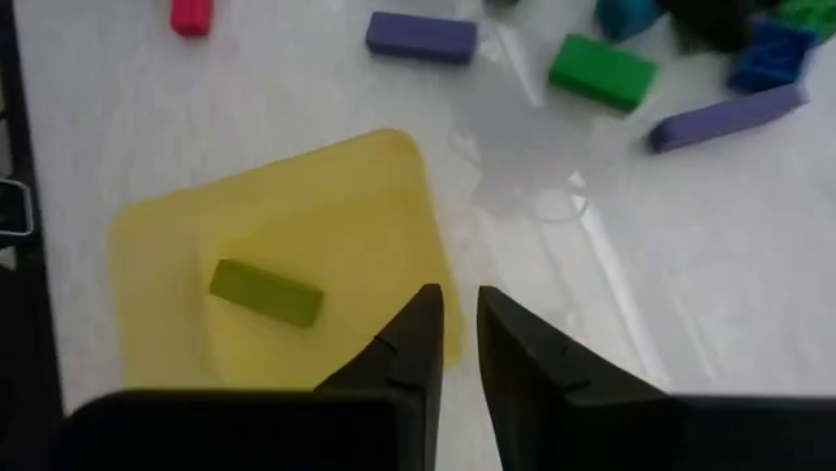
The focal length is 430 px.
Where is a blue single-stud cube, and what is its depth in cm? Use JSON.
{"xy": [771, 66], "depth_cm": 25.0}
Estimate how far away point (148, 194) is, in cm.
32.4
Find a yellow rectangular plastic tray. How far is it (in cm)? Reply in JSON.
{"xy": [323, 216], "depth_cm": 29.6}
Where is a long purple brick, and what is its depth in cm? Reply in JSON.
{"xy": [689, 128], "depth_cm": 24.9}
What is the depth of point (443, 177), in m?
0.288
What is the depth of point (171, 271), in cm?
30.2
